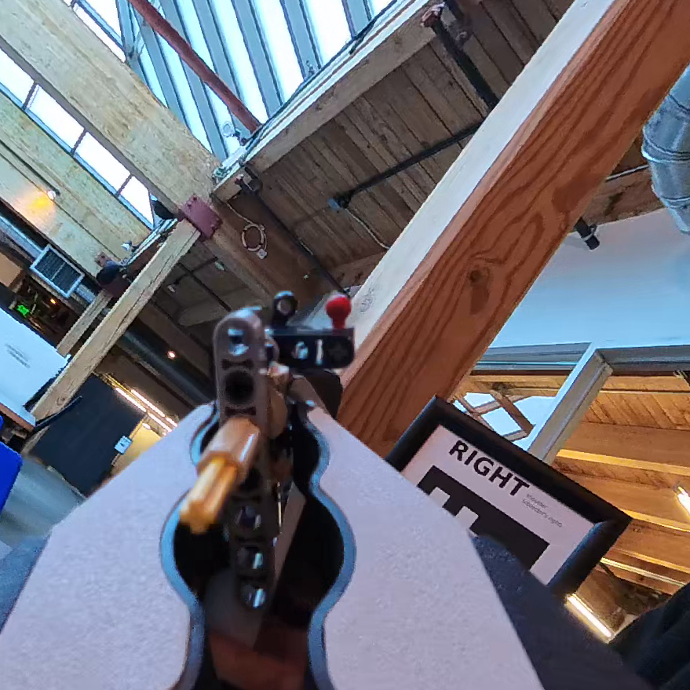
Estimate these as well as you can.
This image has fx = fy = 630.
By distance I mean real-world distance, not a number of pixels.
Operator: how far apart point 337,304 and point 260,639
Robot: Between point 337,304 and point 260,639, the distance is 140 mm.
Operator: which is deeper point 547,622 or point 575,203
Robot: In terms of distance to the camera, between point 547,622 and point 575,203 the larger belongs to point 575,203.
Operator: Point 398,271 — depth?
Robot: Point 398,271 appears at a camera distance of 1037 mm.
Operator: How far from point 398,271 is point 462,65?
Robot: The estimated distance from point 398,271 to point 462,65 is 2258 mm.
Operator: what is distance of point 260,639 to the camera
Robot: Point 260,639 has a depth from the camera of 213 mm.
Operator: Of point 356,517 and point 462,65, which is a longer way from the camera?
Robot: Of point 356,517 and point 462,65, the camera is farther from point 462,65.
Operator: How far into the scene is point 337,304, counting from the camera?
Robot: From where the picture was taken, point 337,304 is about 141 mm away.
